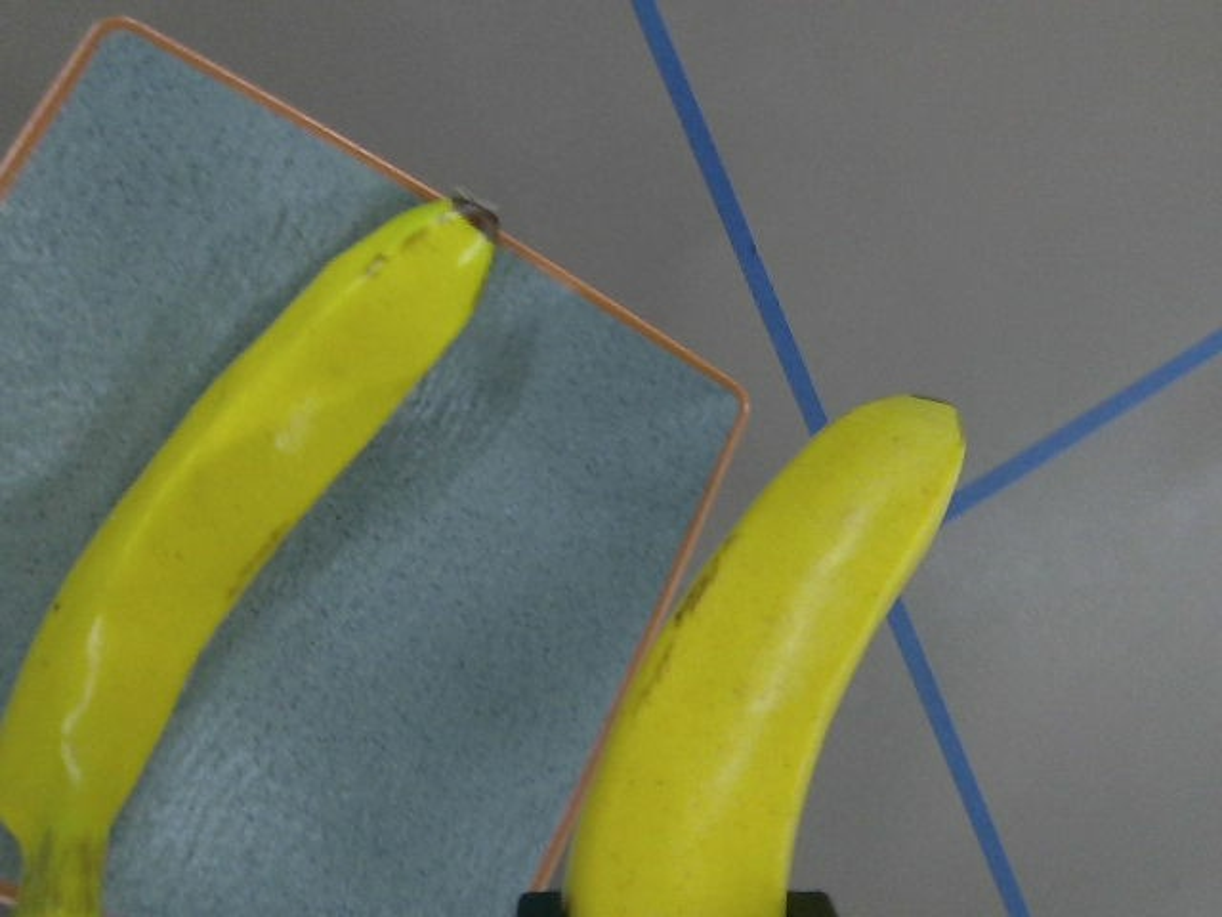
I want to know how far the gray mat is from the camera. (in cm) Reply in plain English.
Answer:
Looks like 27.9 cm.
